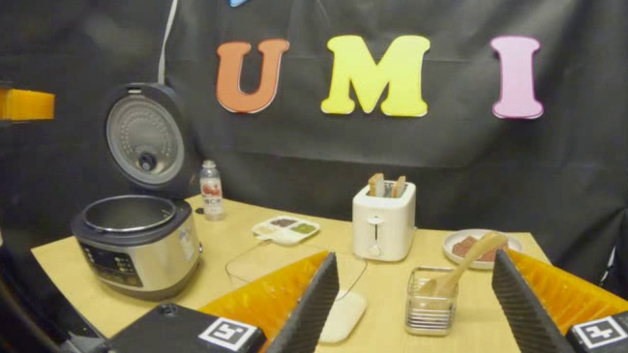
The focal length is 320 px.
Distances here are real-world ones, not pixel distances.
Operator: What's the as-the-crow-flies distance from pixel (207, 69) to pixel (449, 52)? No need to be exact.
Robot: Approximately 96 centimeters.
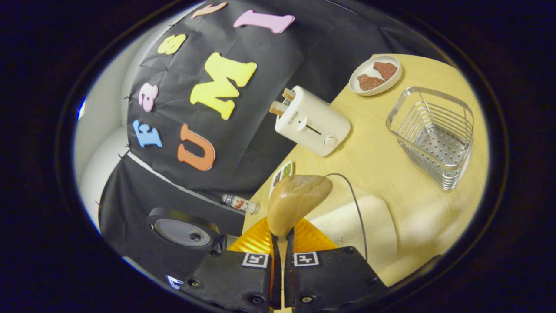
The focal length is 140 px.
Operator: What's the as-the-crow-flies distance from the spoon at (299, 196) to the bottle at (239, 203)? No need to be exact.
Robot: Approximately 61 centimeters.
